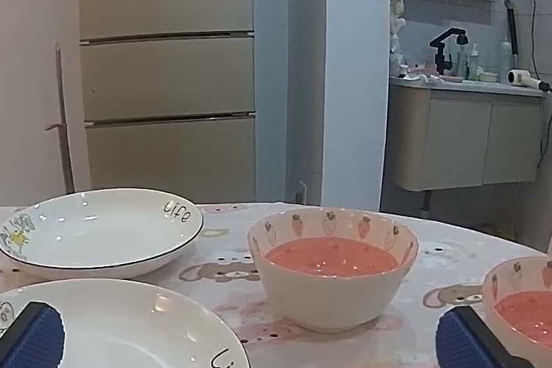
Would a person carrying the bathroom vanity over to the white bowl at pixel (326, 304) have to move it toward the right or the left side of the photo?
left
Is the white bowl at pixel (326, 304) narrow enough for the robot's fingers, which open to 0.053 m?
No.
If the robot picked up the white bowl at pixel (326, 304) and carried it to the bathroom vanity, would that object end up farther from the camera or closer to it than where it started?
farther
If the bathroom vanity were slid to the white bowl at pixel (326, 304), which way would it move in the image, down or up?
down
